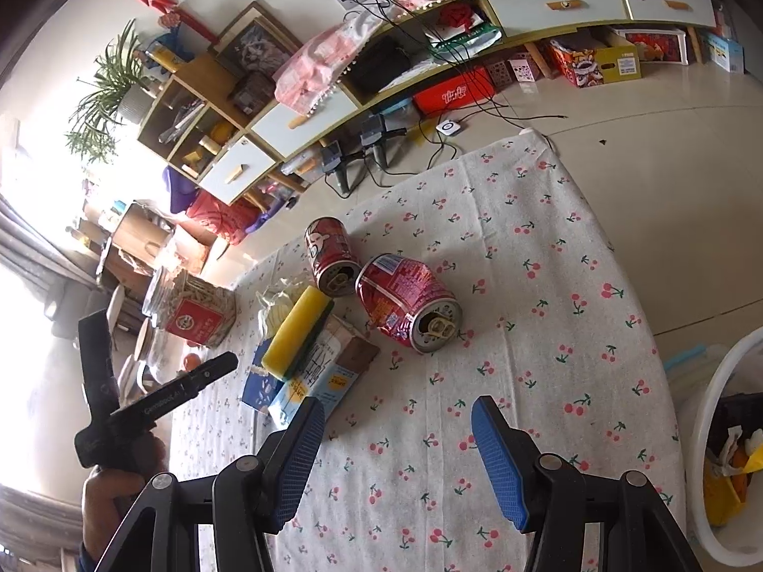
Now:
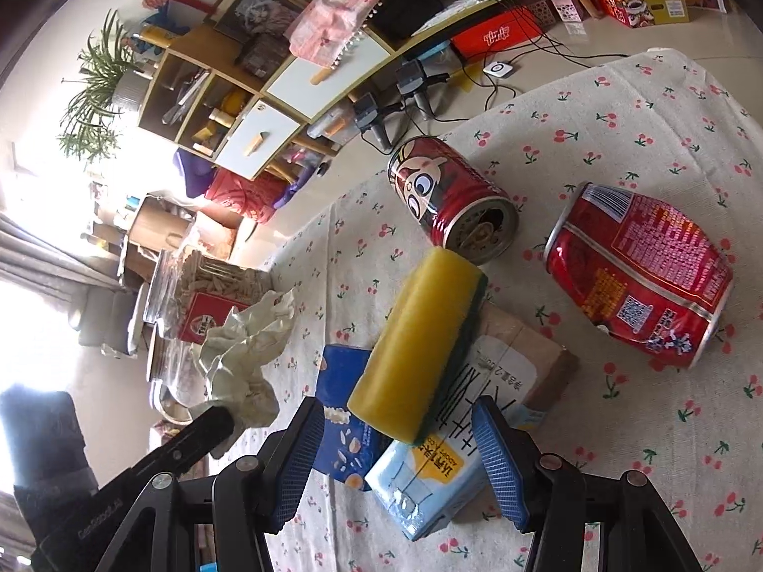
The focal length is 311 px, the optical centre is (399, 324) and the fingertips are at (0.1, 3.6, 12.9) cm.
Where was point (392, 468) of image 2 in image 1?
[280, 398]
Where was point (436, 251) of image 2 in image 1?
[309, 288]
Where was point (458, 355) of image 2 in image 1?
[311, 338]
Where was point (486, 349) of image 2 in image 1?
[323, 336]
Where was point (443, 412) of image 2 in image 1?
[303, 366]
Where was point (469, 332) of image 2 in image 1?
[318, 328]
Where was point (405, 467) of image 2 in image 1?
[285, 397]
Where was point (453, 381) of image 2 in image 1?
[309, 351]
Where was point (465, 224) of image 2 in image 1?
[330, 274]
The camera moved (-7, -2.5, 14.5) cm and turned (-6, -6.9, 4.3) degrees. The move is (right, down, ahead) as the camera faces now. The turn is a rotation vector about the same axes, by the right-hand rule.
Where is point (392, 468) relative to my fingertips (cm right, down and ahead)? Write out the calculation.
Match in image 1: (280, 398)
Lens distortion: small
Without the rotation = (280, 398) rotated by (6, 6.9, -4.3) degrees = (327, 369)
Disparity in y = 369 - 468 = -99 px
Pixels from centre = 369 - 324 = 45 px
Depth = (focal length * move down - pixels from centre * move ahead) / disparity = (311 * (-2.5) - 45 * 14.5) / (-99) = (-777.5 - 652.5) / (-99) = -1430 / (-99) = 14.4 cm
Right of the camera: about -0.3 cm
Down from the camera: about 7.2 cm
Offset = (right, down, depth) - fingertips = (-0.3, 7.2, 14.4) - (0.1, 3.6, 12.9) = (-0.4, 3.6, 1.5) cm
Would the fingertips close on that exact spot? no
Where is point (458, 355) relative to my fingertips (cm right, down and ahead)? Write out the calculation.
Match in image 1: (311, 338)
Lens distortion: small
Without the rotation = (311, 338) rotated by (6, 6.9, -4.3) degrees = (350, 310)
Disparity in x = 350 - 458 = -108 px
Pixels from centre = 350 - 399 = -49 px
Depth = (focal length * move right - pixels from centre * move ahead) / disparity = (311 * (-7) - (-49) * 14.5) / (-108) = (-2177 - (-710.5)) / (-108) = -1466.5 / (-108) = 13.6 cm
Right of the camera = (x - centre x) * depth / focal length = (458 - 399) * 13.6 / 311 = 2.6 cm
Down from the camera = (y - centre y) * depth / focal length = (355 - 324) * 13.6 / 311 = 1.4 cm
Offset = (right, down, depth) - fingertips = (2.6, 1.4, 13.6) - (0.1, 3.6, 12.9) = (2.5, -2.2, 0.7) cm
Would the fingertips close on that exact spot? no
